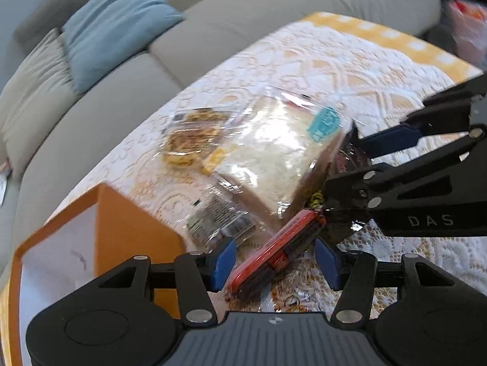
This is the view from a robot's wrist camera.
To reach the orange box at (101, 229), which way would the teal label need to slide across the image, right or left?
left
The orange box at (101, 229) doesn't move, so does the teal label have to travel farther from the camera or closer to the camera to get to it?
closer
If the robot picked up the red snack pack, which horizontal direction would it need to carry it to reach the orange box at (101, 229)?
left
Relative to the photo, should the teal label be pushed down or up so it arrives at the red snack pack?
down
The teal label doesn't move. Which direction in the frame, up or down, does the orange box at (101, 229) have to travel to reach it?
up
